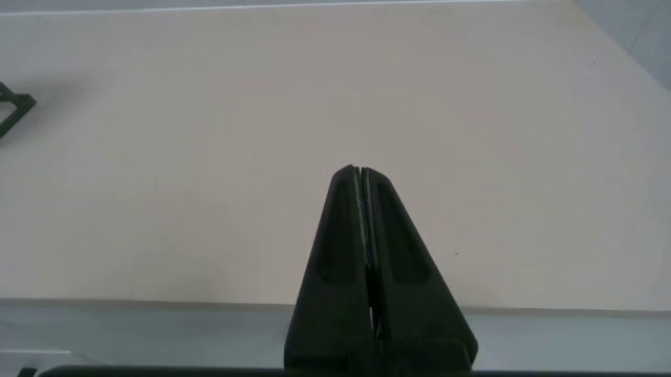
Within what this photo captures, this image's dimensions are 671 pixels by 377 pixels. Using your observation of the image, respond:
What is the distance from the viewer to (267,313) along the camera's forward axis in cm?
26.8

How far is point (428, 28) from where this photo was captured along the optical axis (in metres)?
0.525

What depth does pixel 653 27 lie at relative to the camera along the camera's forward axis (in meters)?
0.637

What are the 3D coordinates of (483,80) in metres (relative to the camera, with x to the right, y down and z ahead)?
(0.194, -0.137, 0.438)

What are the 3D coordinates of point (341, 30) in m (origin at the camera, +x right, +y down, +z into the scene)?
(0.014, -0.242, 0.532)

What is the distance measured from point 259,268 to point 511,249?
21.3 centimetres

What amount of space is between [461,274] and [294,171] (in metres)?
0.184

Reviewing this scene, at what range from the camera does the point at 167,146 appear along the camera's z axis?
38.0 centimetres

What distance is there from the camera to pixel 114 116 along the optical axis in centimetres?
41.6

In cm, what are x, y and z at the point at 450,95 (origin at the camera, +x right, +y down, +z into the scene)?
(14.5, -11.2, 42.1)

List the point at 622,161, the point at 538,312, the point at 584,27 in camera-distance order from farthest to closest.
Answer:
the point at 584,27 → the point at 622,161 → the point at 538,312

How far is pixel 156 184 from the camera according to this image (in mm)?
345

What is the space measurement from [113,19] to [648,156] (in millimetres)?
783

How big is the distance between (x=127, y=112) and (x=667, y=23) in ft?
2.991

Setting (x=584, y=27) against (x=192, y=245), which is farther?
(x=584, y=27)

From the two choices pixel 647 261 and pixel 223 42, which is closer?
pixel 647 261

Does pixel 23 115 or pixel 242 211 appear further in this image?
pixel 23 115

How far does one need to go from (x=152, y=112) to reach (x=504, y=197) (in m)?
0.407

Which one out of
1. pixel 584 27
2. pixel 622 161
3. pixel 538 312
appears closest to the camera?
pixel 538 312

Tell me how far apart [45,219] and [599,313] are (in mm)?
478

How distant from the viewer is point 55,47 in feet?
1.760

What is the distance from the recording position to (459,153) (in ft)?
1.183

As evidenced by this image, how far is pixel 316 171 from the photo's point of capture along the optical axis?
1.150 ft
